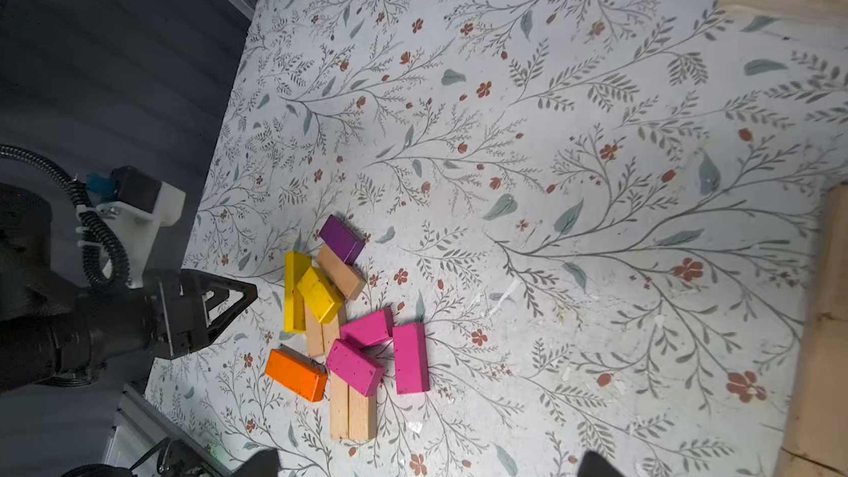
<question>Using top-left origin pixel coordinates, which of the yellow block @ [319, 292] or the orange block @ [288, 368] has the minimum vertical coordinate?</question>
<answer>the yellow block</answer>
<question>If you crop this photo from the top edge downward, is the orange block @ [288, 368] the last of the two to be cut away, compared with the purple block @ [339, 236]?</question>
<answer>yes</answer>
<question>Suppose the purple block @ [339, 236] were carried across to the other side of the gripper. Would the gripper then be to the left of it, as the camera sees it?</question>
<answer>yes</answer>
